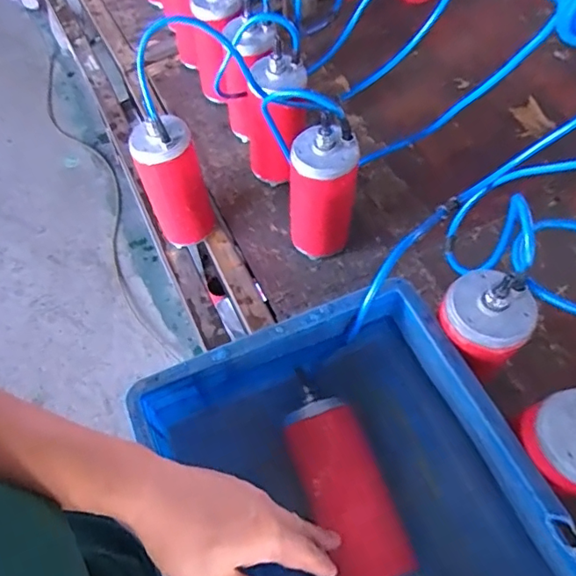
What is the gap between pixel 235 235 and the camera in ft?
2.43

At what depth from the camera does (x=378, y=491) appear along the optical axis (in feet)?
1.88

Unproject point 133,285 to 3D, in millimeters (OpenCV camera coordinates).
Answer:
(-472, -7, 1552)

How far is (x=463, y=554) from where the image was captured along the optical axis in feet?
1.78

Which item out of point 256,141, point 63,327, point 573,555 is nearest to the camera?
point 573,555

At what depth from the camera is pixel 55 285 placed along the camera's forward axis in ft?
5.17

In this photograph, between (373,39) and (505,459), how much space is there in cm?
78.4

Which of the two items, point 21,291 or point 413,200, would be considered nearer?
point 413,200

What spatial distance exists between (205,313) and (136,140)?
0.23 meters

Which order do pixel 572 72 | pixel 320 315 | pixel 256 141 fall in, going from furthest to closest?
pixel 572 72 > pixel 256 141 > pixel 320 315

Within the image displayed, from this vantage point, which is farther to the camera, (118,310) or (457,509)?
(118,310)

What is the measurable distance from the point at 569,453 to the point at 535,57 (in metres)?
0.67

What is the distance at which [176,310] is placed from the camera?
1.58 metres

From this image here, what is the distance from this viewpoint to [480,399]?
0.49 meters

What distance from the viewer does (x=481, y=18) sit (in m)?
0.97

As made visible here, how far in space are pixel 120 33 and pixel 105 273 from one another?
77.3cm

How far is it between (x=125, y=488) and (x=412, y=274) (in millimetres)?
475

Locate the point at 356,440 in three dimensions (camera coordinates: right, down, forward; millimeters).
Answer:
(69, 162, 580)

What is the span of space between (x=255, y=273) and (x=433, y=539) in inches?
14.52

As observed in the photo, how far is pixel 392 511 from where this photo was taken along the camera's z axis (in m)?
0.58

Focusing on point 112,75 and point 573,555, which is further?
point 112,75

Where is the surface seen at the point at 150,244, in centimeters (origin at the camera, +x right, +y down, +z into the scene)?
(-45.4, -14.2, 167.3)

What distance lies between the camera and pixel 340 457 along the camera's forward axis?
0.55m
